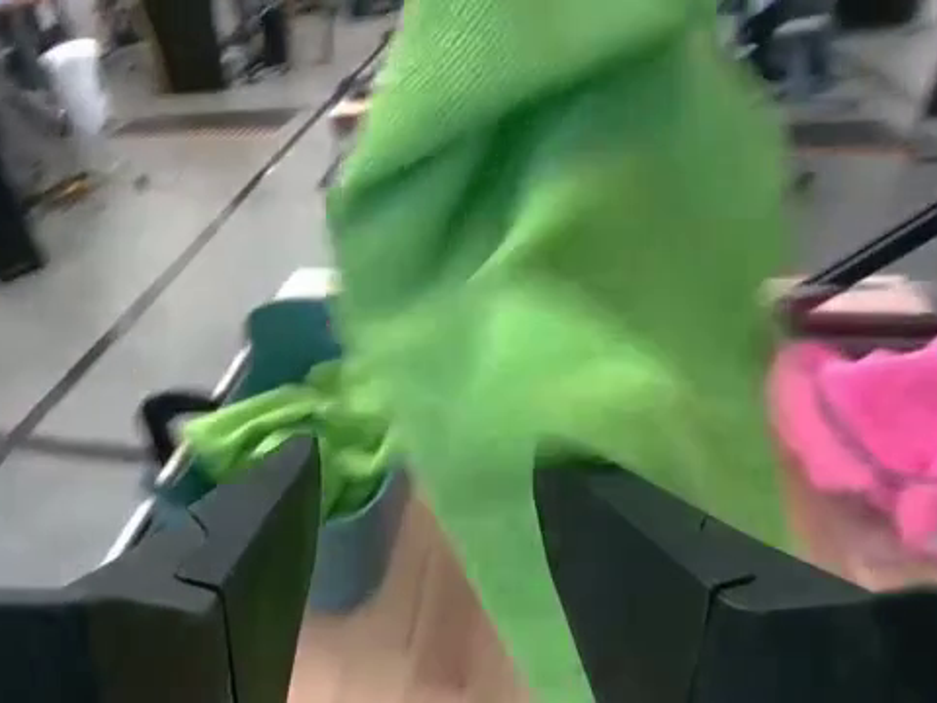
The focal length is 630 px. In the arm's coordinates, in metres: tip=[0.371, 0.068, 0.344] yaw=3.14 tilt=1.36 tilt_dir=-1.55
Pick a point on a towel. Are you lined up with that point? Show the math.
Towel: at (569, 254)
Where the gripper would land, going straight down: (438, 491)
Gap right in the picture ≈ 0.028 m
Gap up in the picture ≈ 0.019 m
Picture right, in the arm's axes = (cos(yaw), sin(yaw)) = (cos(3.14), sin(3.14)) = (-1.000, 0.002)
Picture up, in the arm's axes = (-sin(yaw), cos(yaw)) = (-0.002, -1.000)
Move = gap right · picture right + gap up · picture up = 0.028 · (-1.000, 0.002) + 0.019 · (-0.002, -1.000) = (-0.028, -0.019) m
Target = tip + move = (0.371, 0.068) + (-0.028, -0.019) = (0.343, 0.049) m
Distance to move = √((-0.028)² + (-0.019)²) = 0.034 m
Lined up (within 0.02 m)? 0.034 ≥ 0.02, so no
